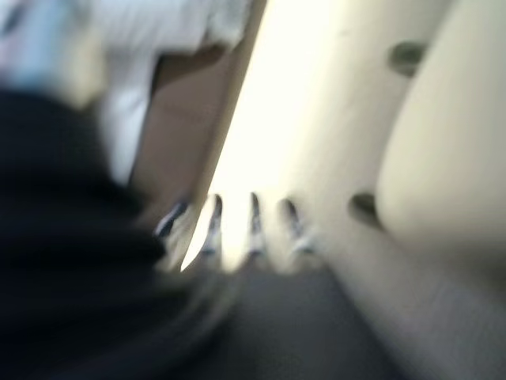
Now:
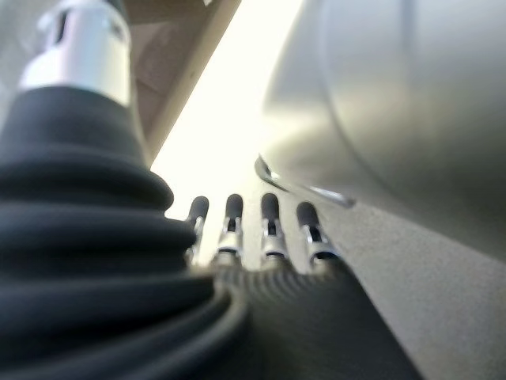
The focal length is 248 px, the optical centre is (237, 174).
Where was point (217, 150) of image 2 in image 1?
[274, 169]
